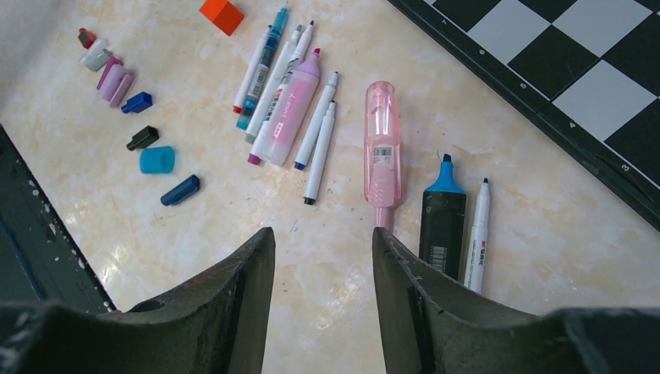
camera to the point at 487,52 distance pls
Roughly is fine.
Estimated at 237 millimeters.

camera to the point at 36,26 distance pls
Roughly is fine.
The depth is 497 millimeters.

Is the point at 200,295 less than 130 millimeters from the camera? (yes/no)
yes

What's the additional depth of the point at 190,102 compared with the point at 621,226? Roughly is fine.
The gap is 150 millimeters.

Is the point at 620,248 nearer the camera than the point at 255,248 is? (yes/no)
no

